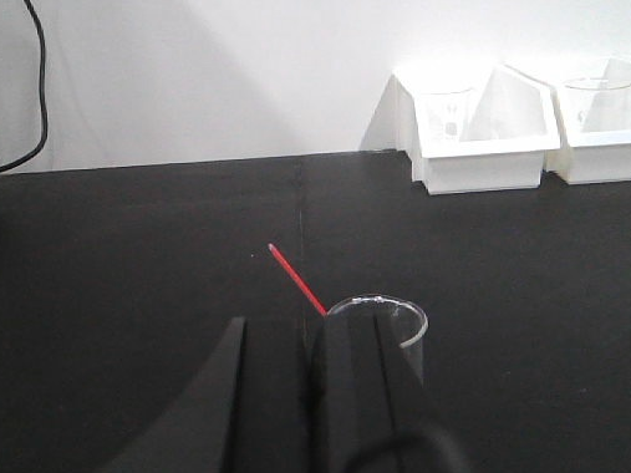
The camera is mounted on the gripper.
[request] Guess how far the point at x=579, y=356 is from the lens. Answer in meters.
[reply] 0.427 m
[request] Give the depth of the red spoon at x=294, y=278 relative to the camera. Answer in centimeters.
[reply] 55.0 cm
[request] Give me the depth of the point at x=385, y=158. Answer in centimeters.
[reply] 86.0 cm
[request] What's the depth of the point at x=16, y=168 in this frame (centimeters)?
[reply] 89.8 cm
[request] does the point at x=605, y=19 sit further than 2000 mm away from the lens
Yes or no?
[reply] no
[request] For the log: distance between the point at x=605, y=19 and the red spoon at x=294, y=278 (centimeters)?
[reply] 61.3 cm
